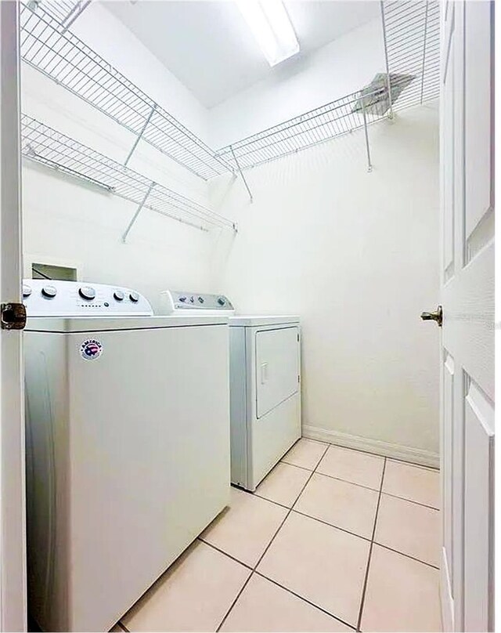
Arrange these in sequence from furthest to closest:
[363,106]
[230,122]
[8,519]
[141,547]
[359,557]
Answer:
[230,122], [363,106], [359,557], [141,547], [8,519]

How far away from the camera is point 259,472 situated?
4.89ft

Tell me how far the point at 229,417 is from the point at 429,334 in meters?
1.27

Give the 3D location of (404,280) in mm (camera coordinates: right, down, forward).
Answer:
(960, -227, 1720)

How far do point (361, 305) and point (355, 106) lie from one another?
124 centimetres

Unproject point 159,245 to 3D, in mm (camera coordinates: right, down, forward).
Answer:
(-661, -514, 1997)

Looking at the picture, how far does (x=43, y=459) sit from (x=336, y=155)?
7.35 feet

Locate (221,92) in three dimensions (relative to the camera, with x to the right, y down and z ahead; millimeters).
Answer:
(-248, -1892, 2324)

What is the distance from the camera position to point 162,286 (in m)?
2.01

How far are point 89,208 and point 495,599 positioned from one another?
1.96m

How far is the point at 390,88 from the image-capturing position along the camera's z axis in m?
1.52

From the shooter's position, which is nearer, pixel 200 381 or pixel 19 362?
pixel 19 362

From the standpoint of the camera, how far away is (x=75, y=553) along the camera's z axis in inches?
27.9

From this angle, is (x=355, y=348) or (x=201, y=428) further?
(x=355, y=348)

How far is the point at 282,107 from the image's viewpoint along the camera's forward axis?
213cm

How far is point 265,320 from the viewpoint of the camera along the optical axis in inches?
62.1

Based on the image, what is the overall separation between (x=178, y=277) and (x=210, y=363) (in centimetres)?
117

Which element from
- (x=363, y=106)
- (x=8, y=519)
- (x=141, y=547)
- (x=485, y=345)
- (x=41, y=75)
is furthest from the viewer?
(x=363, y=106)

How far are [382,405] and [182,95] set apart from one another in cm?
279

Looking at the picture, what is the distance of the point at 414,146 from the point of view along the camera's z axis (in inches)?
66.2

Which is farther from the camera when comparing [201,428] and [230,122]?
[230,122]

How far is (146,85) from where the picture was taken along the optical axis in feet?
6.36

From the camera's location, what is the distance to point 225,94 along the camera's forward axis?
2.35 meters
